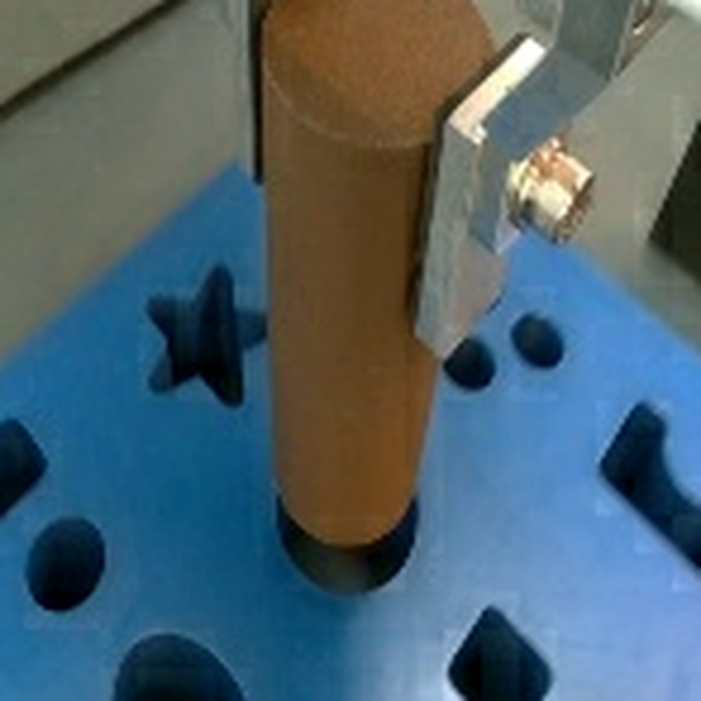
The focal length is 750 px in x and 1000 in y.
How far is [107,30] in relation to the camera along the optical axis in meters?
0.390

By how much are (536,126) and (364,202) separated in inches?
1.16

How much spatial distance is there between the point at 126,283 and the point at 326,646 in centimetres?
11.9

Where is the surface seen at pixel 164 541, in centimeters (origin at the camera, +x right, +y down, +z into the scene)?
(-5.4, 4.2, 21.6)

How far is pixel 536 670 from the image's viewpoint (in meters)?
0.213

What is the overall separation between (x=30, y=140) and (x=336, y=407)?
10.47 inches

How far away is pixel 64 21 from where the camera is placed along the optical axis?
1.234 ft

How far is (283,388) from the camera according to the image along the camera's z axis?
0.553ft

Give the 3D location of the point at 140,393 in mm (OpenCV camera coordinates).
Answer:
(-68, 10, 238)

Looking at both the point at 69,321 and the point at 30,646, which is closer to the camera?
the point at 30,646

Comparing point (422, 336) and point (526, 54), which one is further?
point (422, 336)

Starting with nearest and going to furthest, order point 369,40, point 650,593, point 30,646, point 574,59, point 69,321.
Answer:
point 574,59 < point 369,40 < point 30,646 < point 650,593 < point 69,321

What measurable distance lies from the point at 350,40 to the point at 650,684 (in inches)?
6.21

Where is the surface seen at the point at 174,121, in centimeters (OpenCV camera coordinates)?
(-8.9, -8.6, 37.3)

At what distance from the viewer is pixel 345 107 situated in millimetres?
123

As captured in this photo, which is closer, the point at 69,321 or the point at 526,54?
the point at 526,54

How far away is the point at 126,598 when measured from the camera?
206 mm

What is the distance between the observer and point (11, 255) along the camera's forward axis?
325mm

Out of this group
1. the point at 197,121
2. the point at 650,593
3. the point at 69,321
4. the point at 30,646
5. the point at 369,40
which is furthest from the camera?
the point at 197,121

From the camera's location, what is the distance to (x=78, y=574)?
231mm

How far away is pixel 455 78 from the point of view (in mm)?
127

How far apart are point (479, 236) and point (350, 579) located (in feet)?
0.388

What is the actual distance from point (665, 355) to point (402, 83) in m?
0.172
